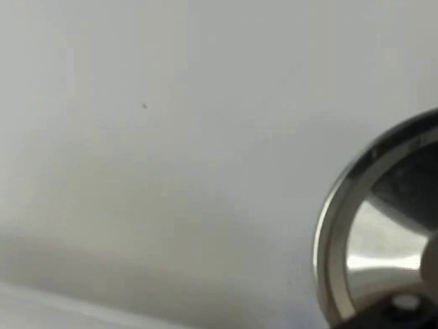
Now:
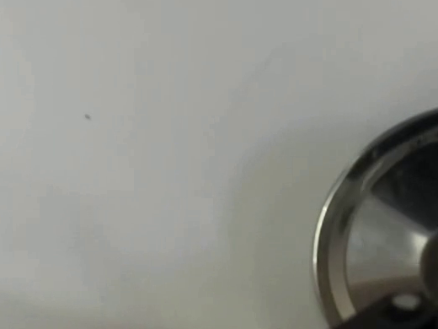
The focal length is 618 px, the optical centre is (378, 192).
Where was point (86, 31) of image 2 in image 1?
[149, 39]
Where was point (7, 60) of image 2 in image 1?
[81, 57]
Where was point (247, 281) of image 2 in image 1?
[268, 242]
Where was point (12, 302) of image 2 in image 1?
[73, 254]
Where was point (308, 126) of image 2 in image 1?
[323, 124]
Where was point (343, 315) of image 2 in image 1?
on the gripper
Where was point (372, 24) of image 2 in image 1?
[377, 49]
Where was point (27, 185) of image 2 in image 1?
[92, 159]
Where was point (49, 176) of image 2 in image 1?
[111, 153]
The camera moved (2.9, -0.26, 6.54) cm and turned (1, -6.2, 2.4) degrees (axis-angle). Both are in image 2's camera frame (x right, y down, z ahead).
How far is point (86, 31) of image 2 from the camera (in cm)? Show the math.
Same point in image 1: (149, 39)
Lens distortion: small
Corrected for the turn = (149, 39) rotated by (-1, 6.2, -2.4) degrees = (217, 63)
Parallax in x = 217 − 86 = 131 px
Pixels from centre = 217 − 378 = -161 px
Depth = (focal length × move right − pixels from centre × move ahead) ÷ parallax = (618 × 2.9 − (-161) × 6.54) ÷ 131 = (1792.2 − (-1052.94)) ÷ 131 = 2845.14 ÷ 131 = 21.7 cm
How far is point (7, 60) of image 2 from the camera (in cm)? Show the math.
Same point in image 1: (81, 57)
Lens distortion: small
Corrected for the turn = (81, 57) rotated by (-1, 6.2, -2.4) degrees = (156, 85)
Parallax in x = 156 − 7 = 149 px
Pixels from centre = 156 − 378 = -222 px
Depth = (focal length × move right − pixels from centre × move ahead) ÷ parallax = (618 × 2.9 − (-222) × 6.54) ÷ 149 = (1792.2 − (-1451.88)) ÷ 149 = 3244.08 ÷ 149 = 21.8 cm
